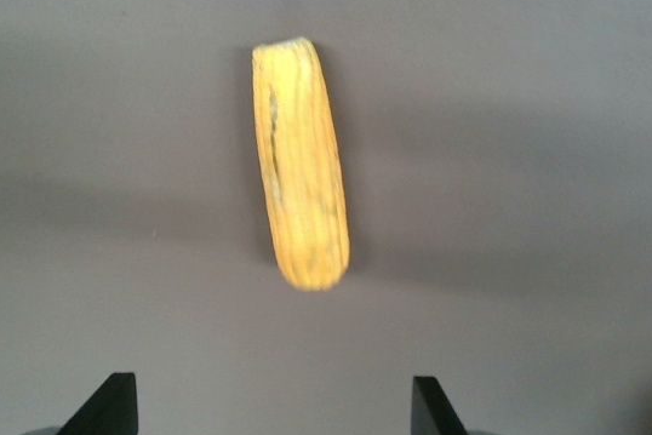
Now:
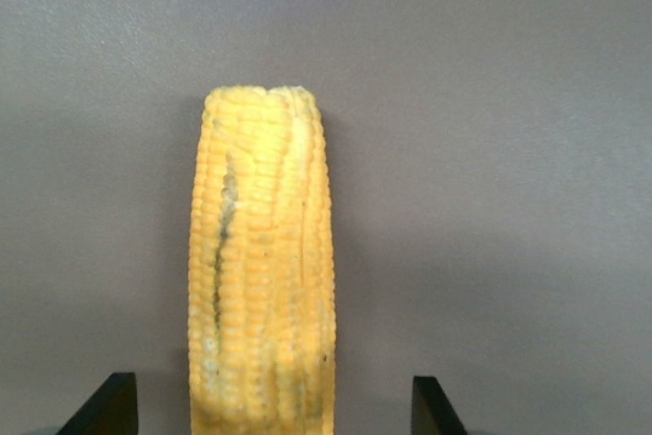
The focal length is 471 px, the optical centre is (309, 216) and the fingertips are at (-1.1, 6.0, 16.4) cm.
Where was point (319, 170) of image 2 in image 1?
[319, 84]
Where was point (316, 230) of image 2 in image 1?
[321, 118]
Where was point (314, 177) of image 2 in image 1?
[316, 89]
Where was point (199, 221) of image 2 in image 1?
[259, 122]
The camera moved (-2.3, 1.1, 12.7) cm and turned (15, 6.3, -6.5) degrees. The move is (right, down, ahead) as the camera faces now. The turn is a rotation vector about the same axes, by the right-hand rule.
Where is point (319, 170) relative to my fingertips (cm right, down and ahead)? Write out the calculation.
Same point in image 1: (319, 84)
Lens distortion: small
Corrected for the turn = (319, 84) rotated by (-15, -6.3, 6.5) degrees = (275, 209)
Shift in x = 275 - 319 = -44 px
Pixels from centre = 275 - 309 = -34 px
Depth = (focal length * move right - pixels from centre * move ahead) / shift = (471 * (-2.3) - (-34) * 12.7) / (-44) = (-1083.3 - (-431.8)) / (-44) = -651.5 / (-44) = 14.8 cm
Right of the camera = (x - centre x) * depth / focal length = (319 - 309) * 14.8 / 471 = 0.3 cm
Down from the camera = (y - centre y) * depth / focal length = (170 - 216) * 14.8 / 471 = -1.4 cm
From the fingertips = (right, down, depth) - fingertips = (0.3, -1.4, 14.8) - (-1.1, 6.0, 16.4) = (1.4, -7.4, -1.6) cm
Is that point where the fingertips would close? no
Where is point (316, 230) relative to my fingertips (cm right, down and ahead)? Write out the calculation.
Same point in image 1: (321, 118)
Lens distortion: small
Corrected for the turn = (321, 118) rotated by (-15, -6.3, 6.5) degrees = (273, 242)
Shift in x = 273 - 316 = -43 px
Pixels from centre = 273 - 309 = -36 px
Depth = (focal length * move right - pixels from centre * move ahead) / shift = (471 * (-2.3) - (-36) * 12.7) / (-43) = (-1083.3 - (-457.2)) / (-43) = -626.1 / (-43) = 14.6 cm
Right of the camera = (x - centre x) * depth / focal length = (316 - 309) * 14.6 / 471 = 0.2 cm
Down from the camera = (y - centre y) * depth / focal length = (230 - 216) * 14.6 / 471 = 0.4 cm
From the fingertips = (right, down, depth) - fingertips = (0.2, 0.4, 14.6) - (-1.1, 6.0, 16.4) = (1.3, -5.6, -1.8) cm
Is that point where the fingertips would close? no
